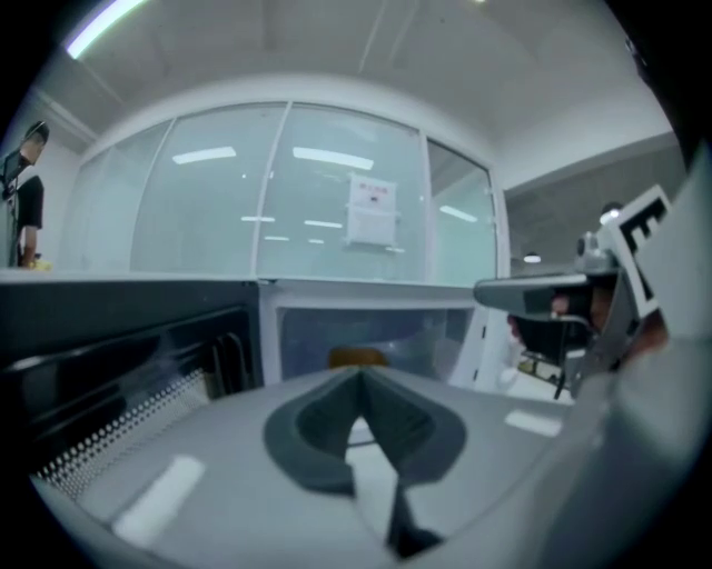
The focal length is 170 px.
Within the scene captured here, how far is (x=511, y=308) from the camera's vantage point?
0.111 meters

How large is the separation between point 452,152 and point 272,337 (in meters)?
1.958

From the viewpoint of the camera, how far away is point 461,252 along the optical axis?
130.2 cm

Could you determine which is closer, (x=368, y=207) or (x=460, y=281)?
(x=368, y=207)

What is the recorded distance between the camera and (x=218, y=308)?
9.0 cm

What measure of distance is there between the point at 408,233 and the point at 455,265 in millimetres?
576

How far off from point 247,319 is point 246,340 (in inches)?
0.72

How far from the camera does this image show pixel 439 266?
125.0 cm

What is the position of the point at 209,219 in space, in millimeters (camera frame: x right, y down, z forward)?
(-853, -388, 756)

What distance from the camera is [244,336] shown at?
120mm

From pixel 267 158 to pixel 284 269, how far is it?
71.9cm

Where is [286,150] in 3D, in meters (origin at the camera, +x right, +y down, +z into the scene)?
(-0.439, -0.855, 0.842)

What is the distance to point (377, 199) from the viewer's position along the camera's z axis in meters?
0.984

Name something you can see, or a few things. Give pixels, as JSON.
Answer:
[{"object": "container", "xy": [357, 357]}]

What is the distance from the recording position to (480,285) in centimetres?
14.3

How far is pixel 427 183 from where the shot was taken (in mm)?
1064

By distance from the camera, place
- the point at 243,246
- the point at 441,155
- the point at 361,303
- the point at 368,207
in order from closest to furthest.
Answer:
the point at 361,303
the point at 243,246
the point at 368,207
the point at 441,155

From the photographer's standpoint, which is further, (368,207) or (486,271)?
(486,271)
